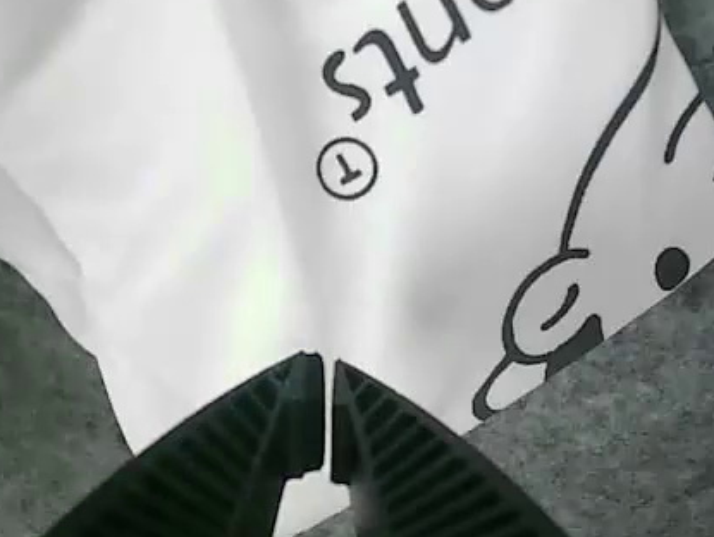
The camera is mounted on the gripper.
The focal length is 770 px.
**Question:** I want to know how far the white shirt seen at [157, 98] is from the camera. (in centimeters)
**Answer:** roughly 16.9 cm

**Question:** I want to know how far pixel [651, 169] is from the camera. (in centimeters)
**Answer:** roughly 17.1 cm

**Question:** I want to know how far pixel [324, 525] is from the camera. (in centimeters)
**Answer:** roughly 22.3 cm

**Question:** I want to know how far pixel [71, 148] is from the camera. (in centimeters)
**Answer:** roughly 17.6 cm

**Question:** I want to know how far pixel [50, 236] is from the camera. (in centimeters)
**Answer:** roughly 18.5 cm

